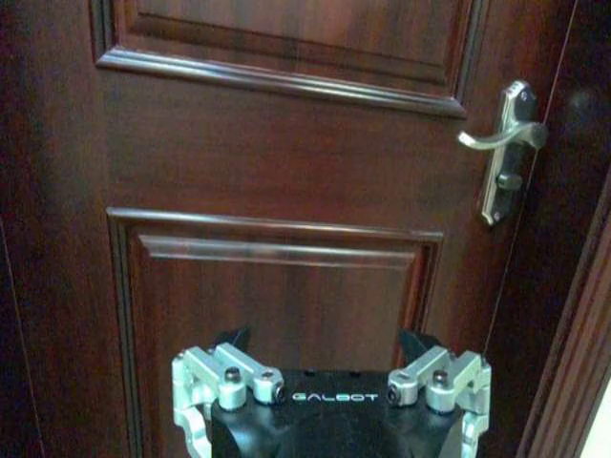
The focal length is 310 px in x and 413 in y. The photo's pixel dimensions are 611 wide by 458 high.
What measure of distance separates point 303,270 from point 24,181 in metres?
0.331

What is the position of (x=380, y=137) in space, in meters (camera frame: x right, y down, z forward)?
(0.091, -0.089, 0.392)

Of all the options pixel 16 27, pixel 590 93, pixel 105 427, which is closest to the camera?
pixel 16 27

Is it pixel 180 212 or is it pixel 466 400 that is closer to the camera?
pixel 466 400

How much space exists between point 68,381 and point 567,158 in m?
0.687

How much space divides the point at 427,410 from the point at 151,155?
353 mm

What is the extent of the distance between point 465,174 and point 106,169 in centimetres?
45.3

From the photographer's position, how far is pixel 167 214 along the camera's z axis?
0.381 m

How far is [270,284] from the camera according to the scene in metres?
0.426

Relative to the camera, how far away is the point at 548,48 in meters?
0.388

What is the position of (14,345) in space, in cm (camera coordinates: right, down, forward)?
(-36.4, 10.6, 38.2)

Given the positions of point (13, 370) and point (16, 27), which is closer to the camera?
point (16, 27)

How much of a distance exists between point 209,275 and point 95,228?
0.457 feet

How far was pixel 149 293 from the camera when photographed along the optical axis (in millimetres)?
405

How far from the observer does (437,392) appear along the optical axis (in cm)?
12.6

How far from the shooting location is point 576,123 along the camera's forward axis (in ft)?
1.230

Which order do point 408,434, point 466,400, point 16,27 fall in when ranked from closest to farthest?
point 408,434 → point 466,400 → point 16,27

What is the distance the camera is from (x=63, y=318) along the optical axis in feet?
1.290

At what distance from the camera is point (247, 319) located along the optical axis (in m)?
0.434

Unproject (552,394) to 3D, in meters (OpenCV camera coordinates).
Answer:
(0.320, 0.161, 0.403)

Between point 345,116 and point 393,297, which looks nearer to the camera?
point 345,116

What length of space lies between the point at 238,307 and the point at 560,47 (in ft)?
1.609

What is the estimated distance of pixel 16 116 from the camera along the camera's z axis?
12.87 inches
